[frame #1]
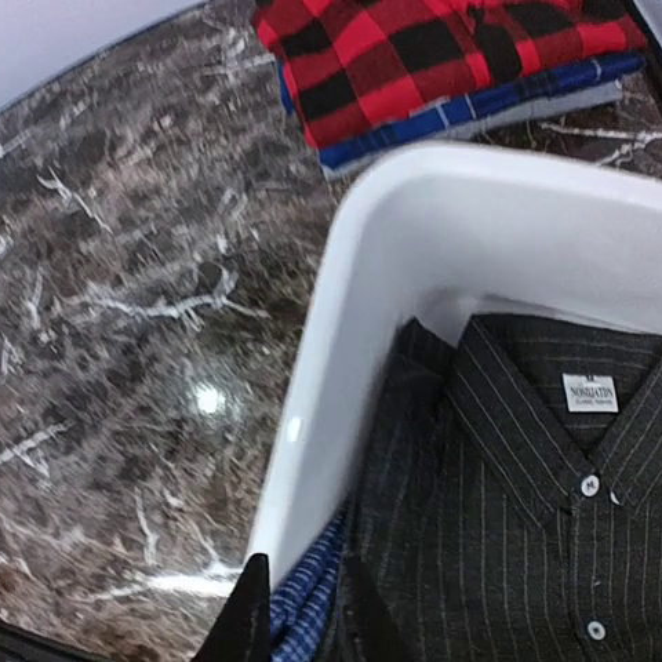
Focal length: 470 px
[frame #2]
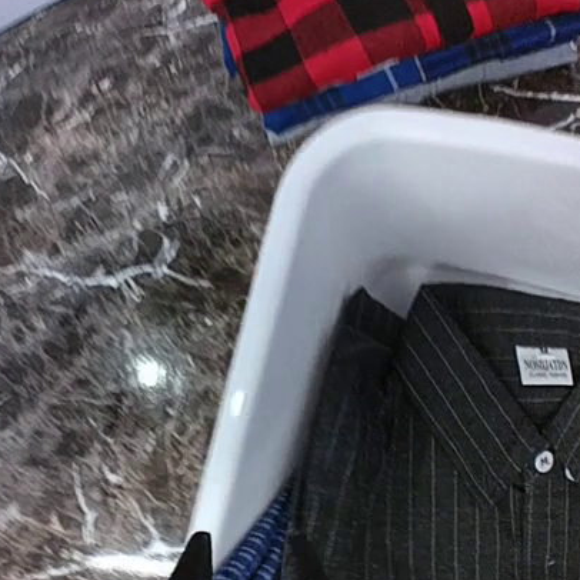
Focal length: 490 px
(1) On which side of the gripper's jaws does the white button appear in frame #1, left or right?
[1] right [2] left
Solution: [1]
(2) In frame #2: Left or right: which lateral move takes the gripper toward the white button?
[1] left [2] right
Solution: [2]
